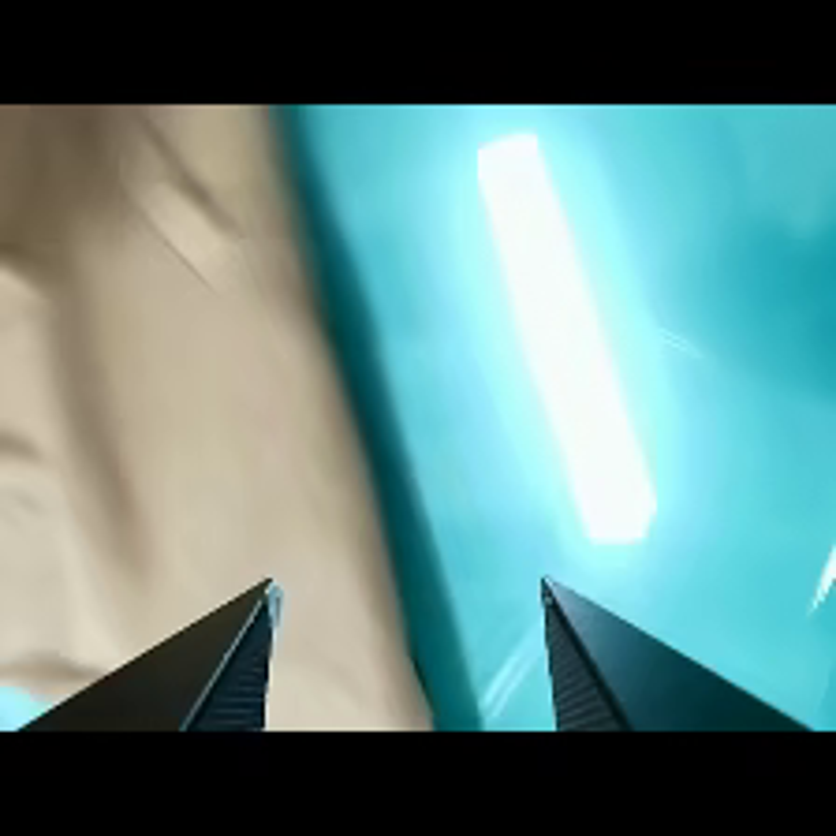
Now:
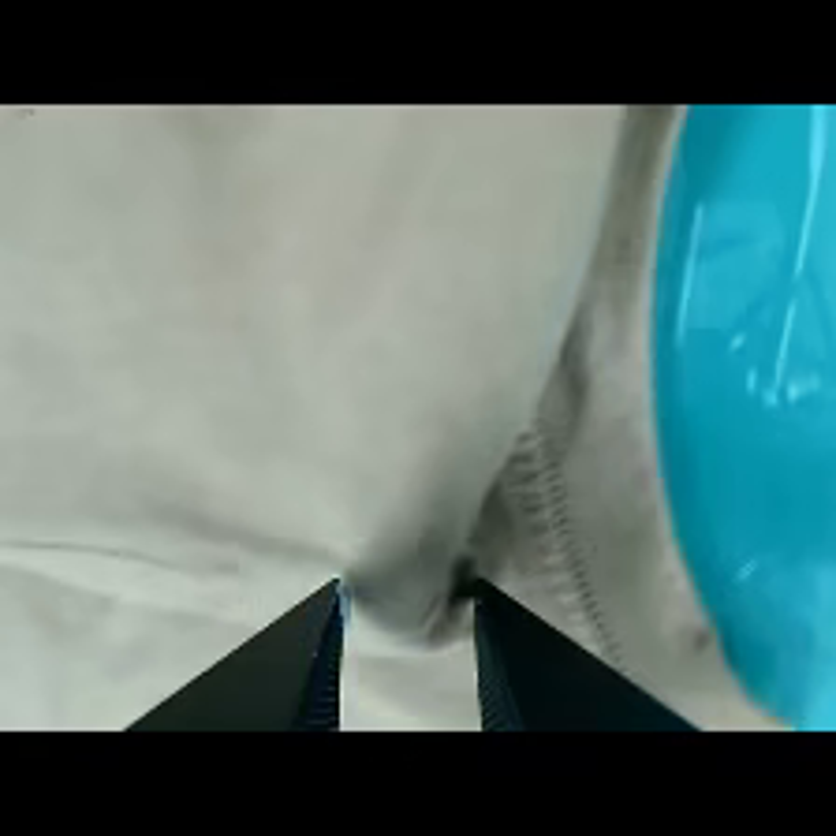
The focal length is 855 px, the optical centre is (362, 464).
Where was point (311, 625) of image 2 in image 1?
on the gripper
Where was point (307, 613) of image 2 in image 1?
on the gripper
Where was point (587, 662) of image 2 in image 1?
on the gripper
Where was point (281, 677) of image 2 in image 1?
on the gripper
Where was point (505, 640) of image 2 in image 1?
on the gripper
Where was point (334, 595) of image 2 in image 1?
on the gripper
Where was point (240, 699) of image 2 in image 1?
on the gripper
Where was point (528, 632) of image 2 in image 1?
on the gripper
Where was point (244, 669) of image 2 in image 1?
on the gripper
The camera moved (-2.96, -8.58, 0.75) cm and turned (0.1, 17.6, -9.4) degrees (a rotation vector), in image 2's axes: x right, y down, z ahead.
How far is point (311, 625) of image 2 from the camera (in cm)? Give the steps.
Match in image 1: it moves with the camera, so can't triangulate
Estimated depth ≈ 13.8 cm
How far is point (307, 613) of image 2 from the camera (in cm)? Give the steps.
Match in image 1: it moves with the camera, so can't triangulate
Estimated depth ≈ 14.3 cm
